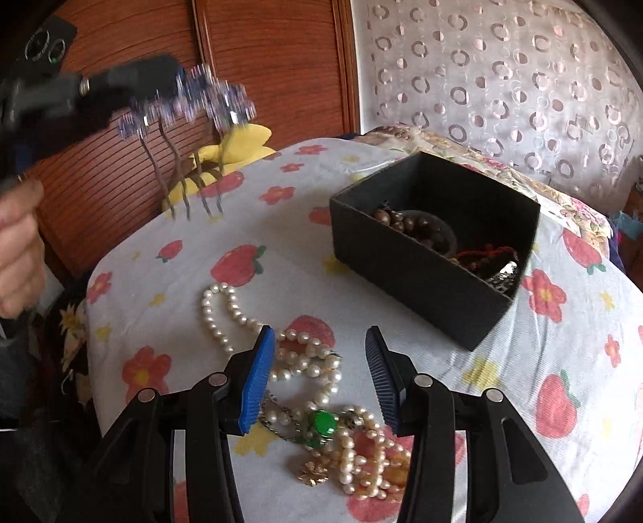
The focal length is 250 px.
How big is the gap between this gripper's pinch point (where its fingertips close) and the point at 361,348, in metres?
0.03

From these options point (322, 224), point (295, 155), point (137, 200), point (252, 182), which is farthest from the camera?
point (137, 200)

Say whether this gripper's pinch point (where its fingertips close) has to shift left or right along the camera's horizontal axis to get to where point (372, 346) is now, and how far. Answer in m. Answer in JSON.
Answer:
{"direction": "right", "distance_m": 0.022}

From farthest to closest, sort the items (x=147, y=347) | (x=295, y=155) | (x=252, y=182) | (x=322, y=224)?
(x=295, y=155), (x=252, y=182), (x=322, y=224), (x=147, y=347)

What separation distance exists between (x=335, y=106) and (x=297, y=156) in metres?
0.93

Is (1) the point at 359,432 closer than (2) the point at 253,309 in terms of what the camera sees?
Yes

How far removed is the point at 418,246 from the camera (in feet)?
0.40

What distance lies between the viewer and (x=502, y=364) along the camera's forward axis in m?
0.12

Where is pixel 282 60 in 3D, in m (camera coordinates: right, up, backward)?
(-0.149, 0.825, -0.701)

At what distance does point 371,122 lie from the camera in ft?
6.39

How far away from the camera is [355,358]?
0.465ft

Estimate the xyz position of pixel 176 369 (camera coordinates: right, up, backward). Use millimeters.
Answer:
(-101, -69, -143)

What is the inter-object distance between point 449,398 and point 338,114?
1.32m

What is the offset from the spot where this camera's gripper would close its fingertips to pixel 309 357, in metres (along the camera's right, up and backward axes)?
(-0.008, -0.014, -0.011)

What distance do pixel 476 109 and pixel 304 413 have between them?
2069 mm

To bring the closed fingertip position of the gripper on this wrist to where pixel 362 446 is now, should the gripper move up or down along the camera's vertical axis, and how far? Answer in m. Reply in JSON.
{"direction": "down", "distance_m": 0.052}

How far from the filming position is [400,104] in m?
1.66

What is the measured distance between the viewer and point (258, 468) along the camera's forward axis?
0.10 m

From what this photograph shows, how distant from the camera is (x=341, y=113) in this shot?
1.09 m

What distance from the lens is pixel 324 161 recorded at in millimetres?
345

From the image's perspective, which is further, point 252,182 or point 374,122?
point 374,122

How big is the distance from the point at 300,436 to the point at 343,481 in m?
0.04

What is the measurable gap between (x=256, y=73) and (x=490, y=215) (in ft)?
3.00

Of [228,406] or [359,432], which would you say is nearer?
[228,406]

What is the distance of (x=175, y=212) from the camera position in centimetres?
29.8

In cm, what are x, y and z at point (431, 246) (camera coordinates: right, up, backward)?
(8.9, 2.0, -18.3)
